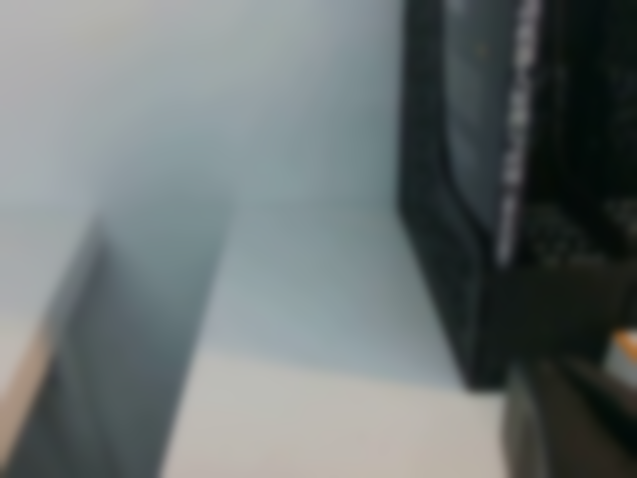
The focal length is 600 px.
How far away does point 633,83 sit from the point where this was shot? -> About 526mm.
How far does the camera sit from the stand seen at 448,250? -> Close to 418mm.
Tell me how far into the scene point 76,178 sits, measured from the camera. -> 615mm from the camera.
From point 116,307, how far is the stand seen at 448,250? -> It's about 426mm.
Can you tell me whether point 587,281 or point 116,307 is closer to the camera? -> Point 587,281 is closer.
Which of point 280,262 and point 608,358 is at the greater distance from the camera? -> Point 280,262 is further away.
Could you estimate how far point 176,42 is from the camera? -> I'd estimate 556mm.
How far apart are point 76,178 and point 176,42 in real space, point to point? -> It comes to 176mm.
